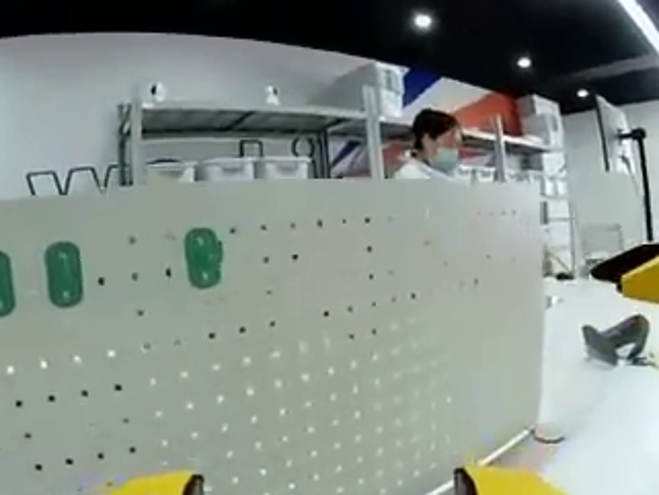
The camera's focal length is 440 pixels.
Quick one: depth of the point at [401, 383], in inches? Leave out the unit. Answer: 16.5
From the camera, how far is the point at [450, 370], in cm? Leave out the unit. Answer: 46.2
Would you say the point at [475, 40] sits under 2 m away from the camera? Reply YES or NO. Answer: NO
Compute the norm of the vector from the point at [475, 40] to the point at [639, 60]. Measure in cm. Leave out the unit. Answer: 221.0
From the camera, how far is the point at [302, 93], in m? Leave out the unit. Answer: 3.213
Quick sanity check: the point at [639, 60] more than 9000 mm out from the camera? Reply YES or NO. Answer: NO
